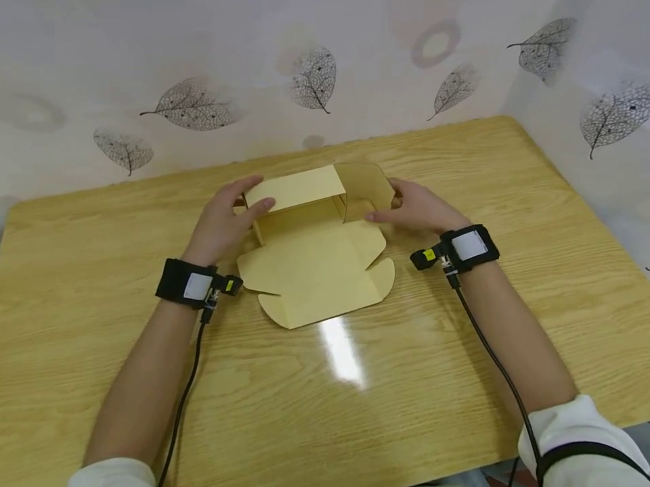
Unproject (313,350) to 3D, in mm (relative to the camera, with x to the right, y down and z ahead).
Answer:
(-17, 165, 447)

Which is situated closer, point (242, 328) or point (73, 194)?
point (242, 328)

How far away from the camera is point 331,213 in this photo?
55.7cm

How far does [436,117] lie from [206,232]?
0.510 m

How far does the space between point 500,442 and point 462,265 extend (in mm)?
241

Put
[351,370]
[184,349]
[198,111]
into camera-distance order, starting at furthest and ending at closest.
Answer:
[198,111]
[351,370]
[184,349]

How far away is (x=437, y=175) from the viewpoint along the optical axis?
1.945 feet

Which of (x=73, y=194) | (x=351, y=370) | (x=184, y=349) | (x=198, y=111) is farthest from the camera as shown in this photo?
(x=73, y=194)

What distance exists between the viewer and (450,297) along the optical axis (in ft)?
1.594

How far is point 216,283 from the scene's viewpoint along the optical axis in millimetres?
403

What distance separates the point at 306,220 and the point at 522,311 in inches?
13.33

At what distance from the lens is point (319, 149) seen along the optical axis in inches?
24.96

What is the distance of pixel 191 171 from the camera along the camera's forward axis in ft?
1.994

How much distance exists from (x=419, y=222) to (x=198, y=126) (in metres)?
0.387

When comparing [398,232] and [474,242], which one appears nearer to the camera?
[474,242]

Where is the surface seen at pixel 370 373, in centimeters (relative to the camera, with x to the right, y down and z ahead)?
(6.2, 19.4, 43.3)

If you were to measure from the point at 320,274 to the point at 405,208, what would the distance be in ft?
0.554

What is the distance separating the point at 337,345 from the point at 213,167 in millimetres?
427

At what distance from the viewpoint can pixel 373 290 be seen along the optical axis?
0.488m

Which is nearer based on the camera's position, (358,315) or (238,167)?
(358,315)

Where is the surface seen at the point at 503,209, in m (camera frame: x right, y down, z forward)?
(0.302, -0.063, 0.552)

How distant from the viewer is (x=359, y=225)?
1.785 ft

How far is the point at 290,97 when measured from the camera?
49.8 cm
